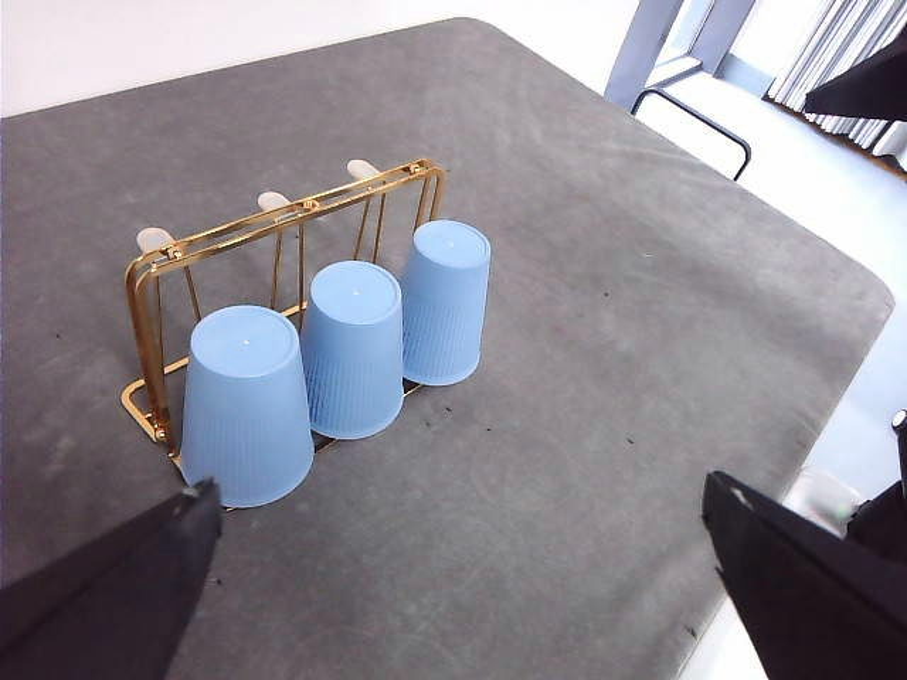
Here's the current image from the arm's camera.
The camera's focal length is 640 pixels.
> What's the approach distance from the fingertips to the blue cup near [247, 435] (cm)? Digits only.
22.0
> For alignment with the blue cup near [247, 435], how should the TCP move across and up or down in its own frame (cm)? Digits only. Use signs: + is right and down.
(-12.5, 10.9)
